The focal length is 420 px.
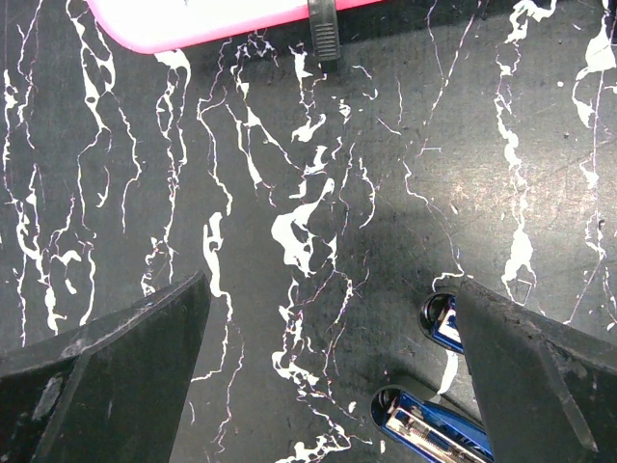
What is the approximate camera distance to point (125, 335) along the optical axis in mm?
95

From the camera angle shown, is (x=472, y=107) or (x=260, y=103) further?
(x=260, y=103)

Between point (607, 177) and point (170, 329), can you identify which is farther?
point (607, 177)

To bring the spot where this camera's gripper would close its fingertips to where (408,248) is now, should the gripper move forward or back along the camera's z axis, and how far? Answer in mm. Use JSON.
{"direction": "forward", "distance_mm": 81}

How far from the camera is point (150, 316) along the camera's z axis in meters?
0.108

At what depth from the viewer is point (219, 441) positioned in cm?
26.7

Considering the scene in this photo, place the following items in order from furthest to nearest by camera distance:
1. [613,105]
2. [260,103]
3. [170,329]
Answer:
[260,103], [613,105], [170,329]

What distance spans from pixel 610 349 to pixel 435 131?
0.164m

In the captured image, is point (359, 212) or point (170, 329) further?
point (359, 212)

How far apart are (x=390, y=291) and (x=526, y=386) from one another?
0.144m

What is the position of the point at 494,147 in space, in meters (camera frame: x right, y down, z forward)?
(0.099, -0.045, 0.216)

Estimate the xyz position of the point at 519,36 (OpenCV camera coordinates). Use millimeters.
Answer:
(111, -103, 211)

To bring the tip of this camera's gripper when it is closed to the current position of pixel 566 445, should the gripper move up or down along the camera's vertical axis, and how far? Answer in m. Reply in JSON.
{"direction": "down", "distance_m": 0.021}

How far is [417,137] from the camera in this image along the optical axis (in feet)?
0.745

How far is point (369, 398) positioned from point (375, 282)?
0.068 m

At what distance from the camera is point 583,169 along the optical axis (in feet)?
0.670

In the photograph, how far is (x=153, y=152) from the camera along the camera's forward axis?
0.273 m

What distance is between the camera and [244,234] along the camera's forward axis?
257 millimetres

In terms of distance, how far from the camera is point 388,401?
0.212 m

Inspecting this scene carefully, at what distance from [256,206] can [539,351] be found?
19.2 centimetres

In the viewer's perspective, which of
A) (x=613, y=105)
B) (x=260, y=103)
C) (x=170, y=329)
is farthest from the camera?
(x=260, y=103)

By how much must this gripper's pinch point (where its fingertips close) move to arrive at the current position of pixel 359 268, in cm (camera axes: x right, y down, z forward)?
(2.2, 0.2, 8.9)

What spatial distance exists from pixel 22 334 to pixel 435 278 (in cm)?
28.9

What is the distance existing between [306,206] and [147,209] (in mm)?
106

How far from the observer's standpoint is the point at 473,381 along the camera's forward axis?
12.6 cm

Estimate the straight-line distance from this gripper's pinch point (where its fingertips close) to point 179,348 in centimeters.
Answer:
5.3

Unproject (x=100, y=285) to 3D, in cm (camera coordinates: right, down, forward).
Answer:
(-13.9, 3.7, 28.8)
